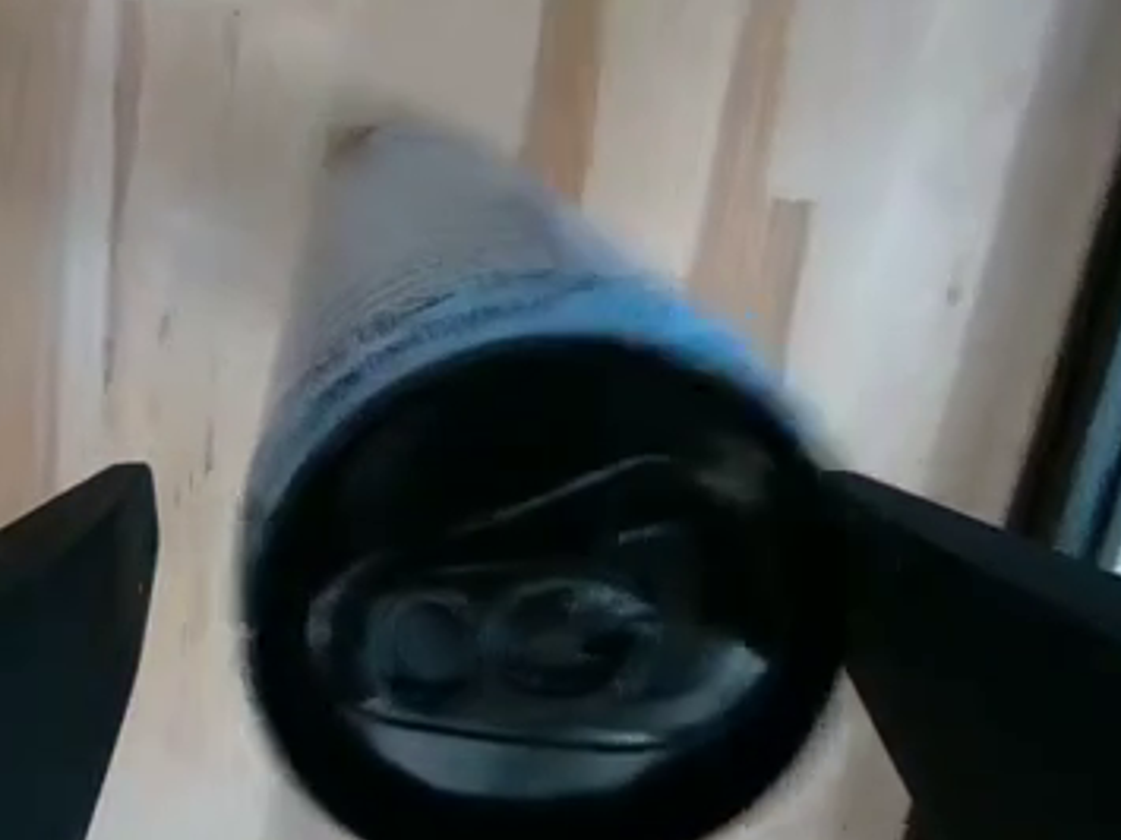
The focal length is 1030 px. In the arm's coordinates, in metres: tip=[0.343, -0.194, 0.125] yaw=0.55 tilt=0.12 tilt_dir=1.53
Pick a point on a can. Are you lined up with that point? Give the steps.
Can: at (541, 614)
Spot straight below the gripper: (510, 505)
Error right in the image ~ -0.001 m
Error up in the image ~ -0.001 m
Image right, in the arm's axes = (cos(yaw), sin(yaw)) = (cos(0.55), sin(0.55)) = (0.853, 0.523)
Image up, in the arm's axes = (-sin(yaw), cos(yaw)) = (-0.523, 0.853)
Move = error right * image right + error up * image up = -0.001 * (0.853, 0.523) + (-0.001) * (-0.523, 0.853) = (0.000, -0.001) m
New position = tip + move = (0.343, -0.194) + (0.000, -0.001) = (0.343, -0.195) m
Distance to move = sqrt(0.000**2 + (-0.001)**2) = 0.001 m
Lined up (within 0.02 m)? 0.001 < 0.02, so yes
